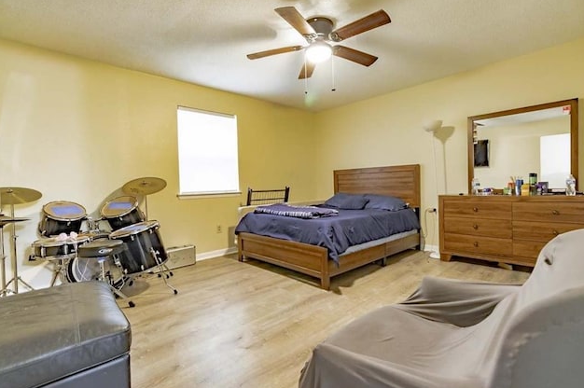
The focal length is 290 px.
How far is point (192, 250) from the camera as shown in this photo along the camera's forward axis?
3904 millimetres

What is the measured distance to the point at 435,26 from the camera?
105 inches

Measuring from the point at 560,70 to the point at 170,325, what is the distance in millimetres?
4720

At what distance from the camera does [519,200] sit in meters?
3.20

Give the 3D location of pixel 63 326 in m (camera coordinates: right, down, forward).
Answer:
(-0.92, 0.53, 1.17)

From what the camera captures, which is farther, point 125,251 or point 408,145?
point 408,145

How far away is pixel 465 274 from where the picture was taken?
10.7 ft

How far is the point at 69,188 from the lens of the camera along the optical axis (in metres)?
3.18

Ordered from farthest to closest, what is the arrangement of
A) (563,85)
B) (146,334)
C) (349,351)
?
(563,85) → (146,334) → (349,351)

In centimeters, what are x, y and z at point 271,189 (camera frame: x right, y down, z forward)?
(-35, -7, 510)

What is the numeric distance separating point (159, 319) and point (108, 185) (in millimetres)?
1912

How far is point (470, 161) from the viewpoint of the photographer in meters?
3.86

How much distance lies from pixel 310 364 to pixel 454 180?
3.91 m

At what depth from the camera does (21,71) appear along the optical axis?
2.90 m

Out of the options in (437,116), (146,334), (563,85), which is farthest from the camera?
(437,116)

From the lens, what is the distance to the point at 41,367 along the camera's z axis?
3.41 ft

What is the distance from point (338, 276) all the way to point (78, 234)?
272cm

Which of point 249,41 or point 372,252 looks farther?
point 372,252

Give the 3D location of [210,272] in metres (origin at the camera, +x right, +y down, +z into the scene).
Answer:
(-1.00, 0.97, 3.56)

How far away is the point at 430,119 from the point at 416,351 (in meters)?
3.91

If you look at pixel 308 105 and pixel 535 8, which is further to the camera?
pixel 308 105

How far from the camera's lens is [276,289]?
2.95 metres

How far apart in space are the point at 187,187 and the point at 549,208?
4.36 metres
